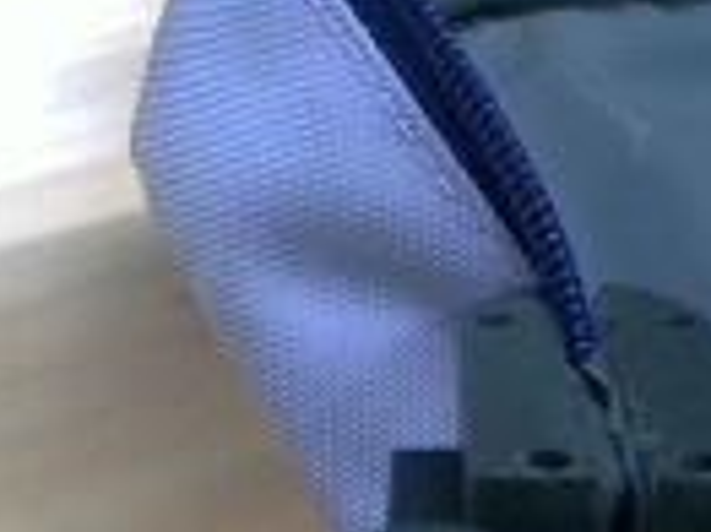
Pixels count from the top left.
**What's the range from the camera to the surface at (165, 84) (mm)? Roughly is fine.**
145

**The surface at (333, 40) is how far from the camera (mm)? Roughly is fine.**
119

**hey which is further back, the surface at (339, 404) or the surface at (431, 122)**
surface at (339, 404)

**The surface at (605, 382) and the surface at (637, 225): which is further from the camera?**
surface at (637, 225)

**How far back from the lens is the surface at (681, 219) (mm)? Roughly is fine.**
158

